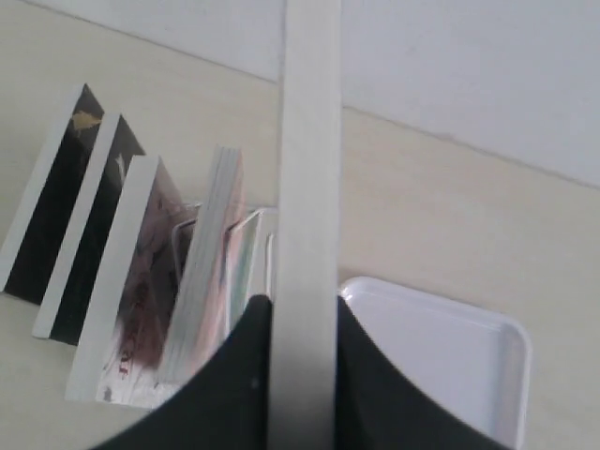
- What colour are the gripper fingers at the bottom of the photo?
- Black
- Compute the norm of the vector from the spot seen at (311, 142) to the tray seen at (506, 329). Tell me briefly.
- The distance is about 42.8 centimetres.
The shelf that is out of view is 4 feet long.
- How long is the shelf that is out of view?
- 4 feet
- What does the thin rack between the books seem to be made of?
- Wire
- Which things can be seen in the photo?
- Several books, a wire rack, a shallow tray, dark gripper fingers and a long pale object held upright in the view.
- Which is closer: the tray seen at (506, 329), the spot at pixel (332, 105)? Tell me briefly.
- The spot at pixel (332, 105), by the look of it.
